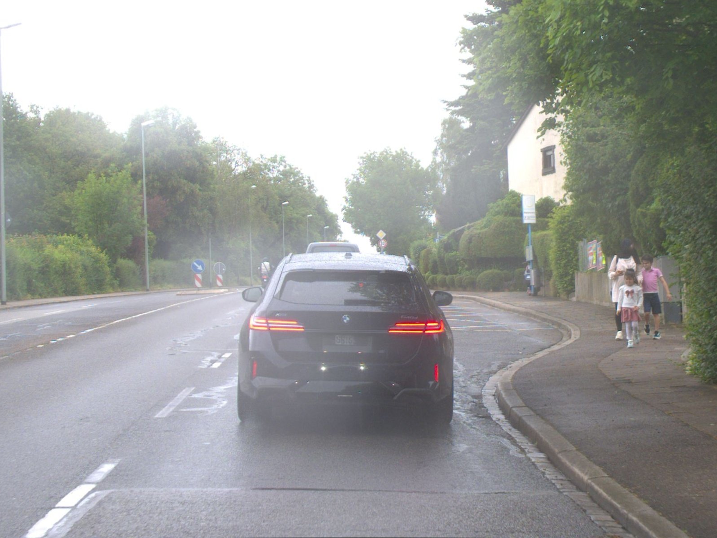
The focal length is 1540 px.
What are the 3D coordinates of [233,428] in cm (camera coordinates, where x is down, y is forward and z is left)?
(127, 1228, 100)

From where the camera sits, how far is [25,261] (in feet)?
201

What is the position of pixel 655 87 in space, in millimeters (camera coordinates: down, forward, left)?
(-1872, 15933, -3083)

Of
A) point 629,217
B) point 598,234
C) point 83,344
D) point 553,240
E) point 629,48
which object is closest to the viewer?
point 629,48

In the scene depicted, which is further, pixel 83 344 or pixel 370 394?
pixel 83 344

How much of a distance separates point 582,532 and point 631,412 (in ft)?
16.9

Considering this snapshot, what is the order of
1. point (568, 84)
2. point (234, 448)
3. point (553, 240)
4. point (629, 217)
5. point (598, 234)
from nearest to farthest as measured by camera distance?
point (234, 448) → point (568, 84) → point (629, 217) → point (598, 234) → point (553, 240)

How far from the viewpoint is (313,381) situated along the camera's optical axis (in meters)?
12.3

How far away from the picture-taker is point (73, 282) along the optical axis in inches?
2853

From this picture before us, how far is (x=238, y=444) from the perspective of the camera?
12307 millimetres

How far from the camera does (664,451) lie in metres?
11.2

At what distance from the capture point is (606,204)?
3826 cm

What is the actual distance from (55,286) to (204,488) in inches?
2351

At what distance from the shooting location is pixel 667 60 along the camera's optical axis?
15022 mm

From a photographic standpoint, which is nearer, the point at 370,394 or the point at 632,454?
the point at 632,454

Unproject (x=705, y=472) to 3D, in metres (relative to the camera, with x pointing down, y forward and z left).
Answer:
(1.32, 10.02, -2.26)

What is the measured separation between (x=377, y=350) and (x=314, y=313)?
586 millimetres

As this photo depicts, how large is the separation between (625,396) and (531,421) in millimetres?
1815

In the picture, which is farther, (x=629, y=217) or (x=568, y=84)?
(x=629, y=217)

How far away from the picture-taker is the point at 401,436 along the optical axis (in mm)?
12553

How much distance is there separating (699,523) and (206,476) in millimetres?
4886

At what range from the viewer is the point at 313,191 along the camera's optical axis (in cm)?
1239

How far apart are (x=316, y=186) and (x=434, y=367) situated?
5.68 ft
